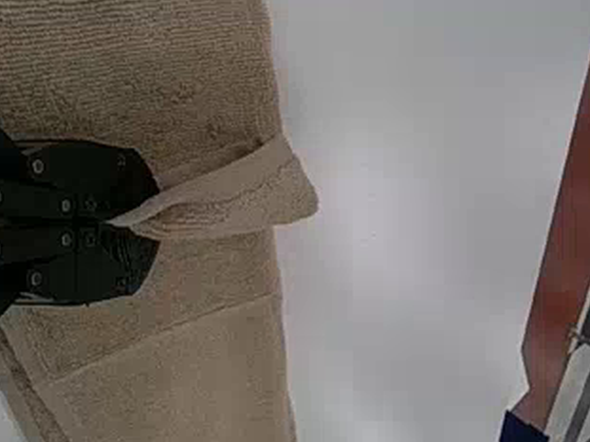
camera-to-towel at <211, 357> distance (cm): 28.5
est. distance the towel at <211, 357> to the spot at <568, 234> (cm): 268.5
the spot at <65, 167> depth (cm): 14.6
